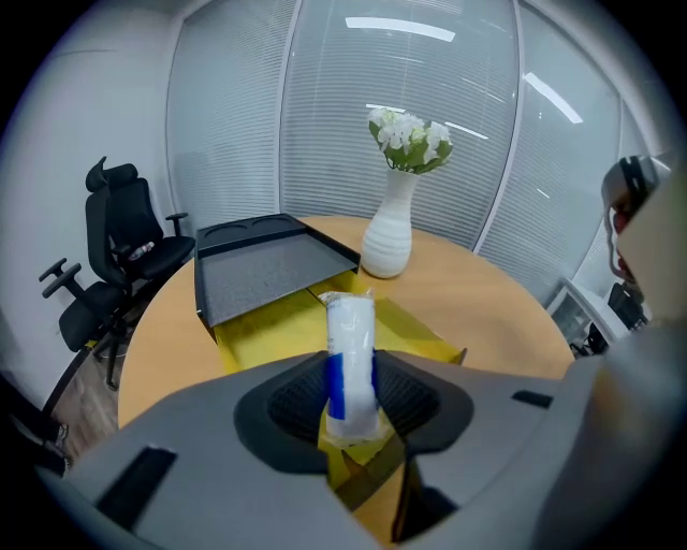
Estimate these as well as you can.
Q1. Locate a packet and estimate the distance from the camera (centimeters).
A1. column 350, row 353, 9.3 cm

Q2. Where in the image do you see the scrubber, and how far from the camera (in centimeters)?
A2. not visible

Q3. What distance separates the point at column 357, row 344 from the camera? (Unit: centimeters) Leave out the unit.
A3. 9.3

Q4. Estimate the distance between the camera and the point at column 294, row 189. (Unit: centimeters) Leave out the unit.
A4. 75.9

